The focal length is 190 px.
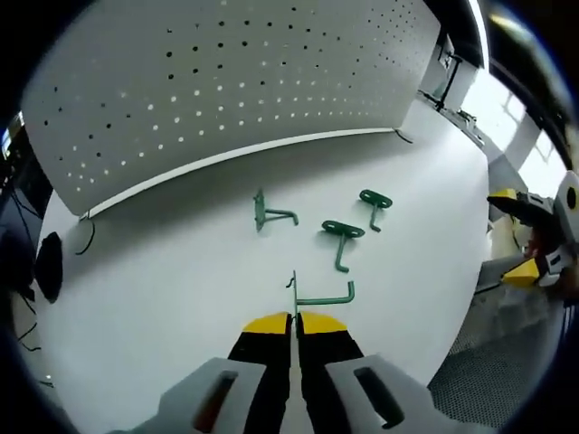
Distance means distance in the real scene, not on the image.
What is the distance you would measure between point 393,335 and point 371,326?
0.029 m

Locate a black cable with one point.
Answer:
(92, 234)

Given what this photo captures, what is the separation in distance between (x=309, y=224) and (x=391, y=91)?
1.141 ft

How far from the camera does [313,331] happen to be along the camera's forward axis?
79mm

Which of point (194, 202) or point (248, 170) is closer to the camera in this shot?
point (194, 202)

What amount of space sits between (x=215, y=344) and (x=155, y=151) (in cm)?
21.0

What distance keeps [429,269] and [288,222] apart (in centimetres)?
18.6

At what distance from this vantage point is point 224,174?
225 millimetres

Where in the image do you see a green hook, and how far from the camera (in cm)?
[324, 301], 15.6 cm

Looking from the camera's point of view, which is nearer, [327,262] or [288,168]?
[327,262]

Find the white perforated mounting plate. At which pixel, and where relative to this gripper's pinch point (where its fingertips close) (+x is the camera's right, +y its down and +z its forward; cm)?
(235,81), offset (-5.8, -20.5, 3.8)

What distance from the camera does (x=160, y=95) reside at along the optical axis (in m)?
0.125

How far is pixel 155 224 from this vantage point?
17.0cm

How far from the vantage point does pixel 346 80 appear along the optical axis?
0.754 ft

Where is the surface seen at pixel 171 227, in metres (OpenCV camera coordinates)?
(-0.125, 0.005, 0.172)

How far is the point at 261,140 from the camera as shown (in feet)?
0.827

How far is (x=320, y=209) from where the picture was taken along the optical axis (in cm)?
21.5

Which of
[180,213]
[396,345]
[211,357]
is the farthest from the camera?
[180,213]

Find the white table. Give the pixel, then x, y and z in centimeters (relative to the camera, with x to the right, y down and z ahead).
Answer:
(181,271), at (-10.0, 4.4, 15.0)

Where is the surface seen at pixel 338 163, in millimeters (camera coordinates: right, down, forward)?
(72, -90, 274)

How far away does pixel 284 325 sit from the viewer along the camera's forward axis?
0.291ft
